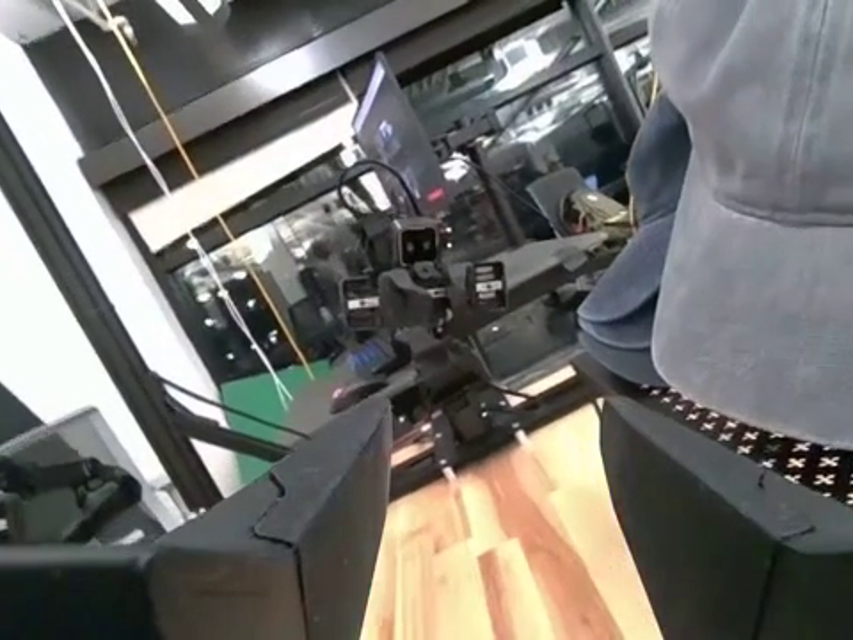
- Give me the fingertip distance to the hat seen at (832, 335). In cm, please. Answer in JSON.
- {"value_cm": 15.8}
